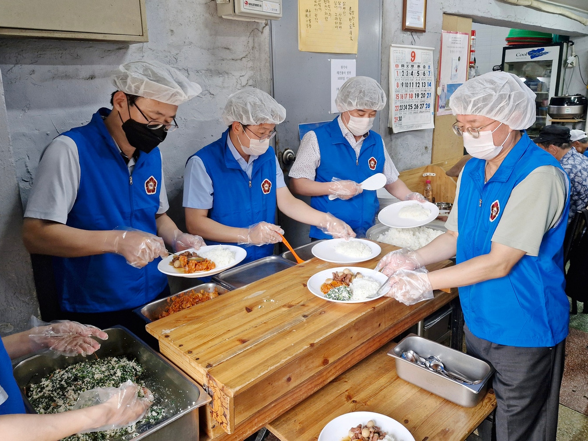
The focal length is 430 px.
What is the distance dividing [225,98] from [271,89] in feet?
1.39

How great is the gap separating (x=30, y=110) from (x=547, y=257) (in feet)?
7.75

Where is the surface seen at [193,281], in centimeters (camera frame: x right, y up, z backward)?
(-66, -40, -281)

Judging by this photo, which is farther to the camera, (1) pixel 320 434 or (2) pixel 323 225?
(2) pixel 323 225

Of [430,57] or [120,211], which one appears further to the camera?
[430,57]

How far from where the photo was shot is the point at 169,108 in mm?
1923

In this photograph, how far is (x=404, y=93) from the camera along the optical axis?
4.25 metres

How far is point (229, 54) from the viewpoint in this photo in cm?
283

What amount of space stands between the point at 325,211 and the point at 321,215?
1.00ft

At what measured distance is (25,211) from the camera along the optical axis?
1.68 metres

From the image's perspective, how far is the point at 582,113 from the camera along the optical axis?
26.2ft

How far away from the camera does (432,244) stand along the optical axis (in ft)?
6.93

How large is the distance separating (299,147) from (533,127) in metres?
7.83

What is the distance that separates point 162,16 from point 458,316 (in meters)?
2.47

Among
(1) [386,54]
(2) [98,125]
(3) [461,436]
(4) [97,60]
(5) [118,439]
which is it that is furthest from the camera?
(1) [386,54]

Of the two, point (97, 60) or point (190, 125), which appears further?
point (190, 125)

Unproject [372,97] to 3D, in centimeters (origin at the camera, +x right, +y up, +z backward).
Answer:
(53, 83, -287)

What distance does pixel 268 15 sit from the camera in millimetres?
2699

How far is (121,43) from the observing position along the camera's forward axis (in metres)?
2.27

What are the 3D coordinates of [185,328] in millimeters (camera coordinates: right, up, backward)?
(-396, -394, -1558)

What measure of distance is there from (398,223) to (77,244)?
73.0 inches

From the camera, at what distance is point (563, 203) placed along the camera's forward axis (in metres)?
1.57

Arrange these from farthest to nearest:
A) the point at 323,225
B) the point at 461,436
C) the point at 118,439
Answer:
the point at 323,225, the point at 461,436, the point at 118,439
